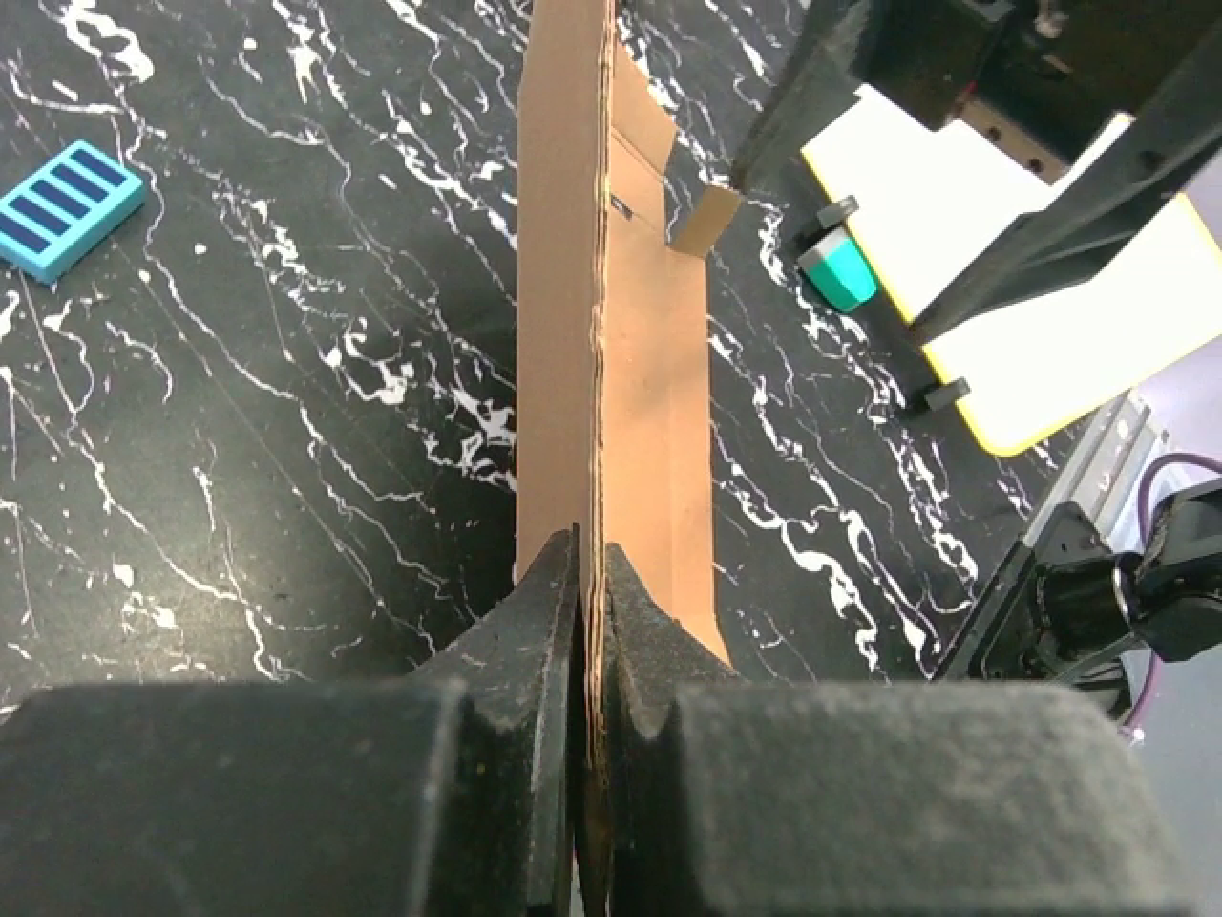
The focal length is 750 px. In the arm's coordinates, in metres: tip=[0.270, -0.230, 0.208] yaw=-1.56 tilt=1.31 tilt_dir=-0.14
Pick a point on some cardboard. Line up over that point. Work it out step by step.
Cardboard: pixel (596, 411)
Where the gripper would land: (367, 672)
Gap right in the image ≈ -0.016 m, ignoring height (the point only appears right of the landing spot because of the viewpoint)
Gap up in the image ≈ 0.014 m
Image right, in the arm's axes = (cos(yaw), sin(yaw)) = (cos(-1.56), sin(-1.56)) = (0.011, -1.000)
Image up, in the arm's axes = (-sin(yaw), cos(yaw)) = (1.000, 0.011)
Move = gap right · image right + gap up · image up = -0.016 · (0.011, -1.000) + 0.014 · (1.000, 0.011) = (0.014, 0.016) m
Goal = tip + move = (0.270, -0.230) + (0.014, 0.016) = (0.284, -0.214) m
Length of the move = √(0.014² + 0.016²) = 0.021 m
Already lined up (within 0.02 m)? 0.021 ≥ 0.02, so no
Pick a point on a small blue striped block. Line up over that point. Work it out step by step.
Small blue striped block: pixel (69, 205)
Where the gripper would land: (367, 672)
Gap right in the image ≈ -0.143 m
Gap up in the image ≈ 0.171 m
Image right, in the arm's axes = (cos(yaw), sin(yaw)) = (cos(-1.56), sin(-1.56)) = (0.011, -1.000)
Image up, in the arm's axes = (-sin(yaw), cos(yaw)) = (1.000, 0.011)
Move = gap right · image right + gap up · image up = -0.143 · (0.011, -1.000) + 0.171 · (1.000, 0.011) = (0.169, 0.145) m
Goal = tip + move = (0.270, -0.230) + (0.169, 0.145) = (0.439, -0.085) m
Length of the move = √(0.169² + 0.145²) = 0.223 m
Already lined up (within 0.02 m)? 0.223 ≥ 0.02, so no
